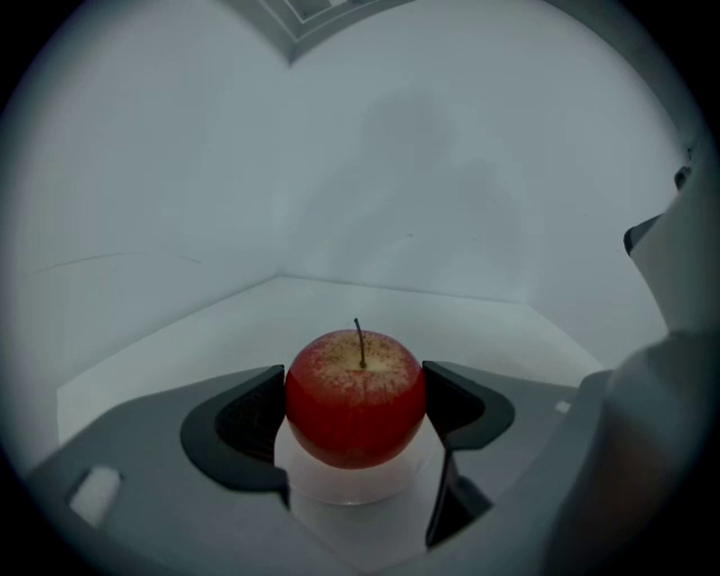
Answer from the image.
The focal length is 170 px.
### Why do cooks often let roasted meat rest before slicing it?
Resting helps the meat keep more of its juices when it is cut.

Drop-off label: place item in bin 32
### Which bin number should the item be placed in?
The item should be placed in bin 32.

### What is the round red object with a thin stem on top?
An apple

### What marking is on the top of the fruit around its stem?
Yellowish speckles

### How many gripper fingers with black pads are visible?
Two

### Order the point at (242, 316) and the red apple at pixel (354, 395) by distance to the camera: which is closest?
The red apple at pixel (354, 395)

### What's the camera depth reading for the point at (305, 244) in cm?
49 centimetres

